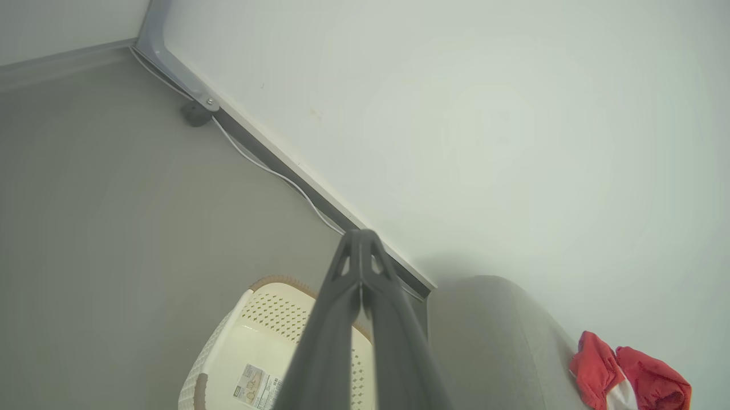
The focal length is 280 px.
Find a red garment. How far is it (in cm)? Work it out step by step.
Position in the image: (594, 366)
Opposite edges: (576, 378), (616, 361)
Size in the image = sqrt((616 - 576)^2 + (378 - 361)^2) = 43 px
Actual size: about 8.7 cm
Distance from the camera = focal length * actual size / size in the image = 280 * 8.7 / 43 = 56.7 cm
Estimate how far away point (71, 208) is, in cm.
42.5
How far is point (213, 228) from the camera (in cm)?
59.0
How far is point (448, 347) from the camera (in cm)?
66.8
